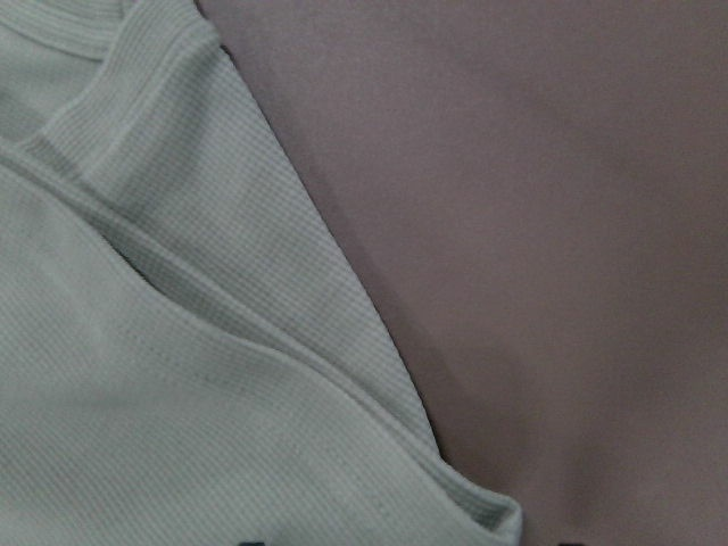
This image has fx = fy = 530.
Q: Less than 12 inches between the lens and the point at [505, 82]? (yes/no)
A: Yes.
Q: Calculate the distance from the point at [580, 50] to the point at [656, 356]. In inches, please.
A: Roughly 3.4 inches.
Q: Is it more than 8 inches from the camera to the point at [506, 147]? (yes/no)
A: No.
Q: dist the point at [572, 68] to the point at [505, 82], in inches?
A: Roughly 0.7 inches.
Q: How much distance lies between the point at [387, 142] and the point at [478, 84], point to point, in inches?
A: Roughly 1.2 inches.
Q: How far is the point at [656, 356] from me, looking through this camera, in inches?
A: Roughly 5.7 inches.
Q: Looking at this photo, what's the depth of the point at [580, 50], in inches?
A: Roughly 5.8 inches.
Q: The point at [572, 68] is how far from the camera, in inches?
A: Roughly 5.8 inches.
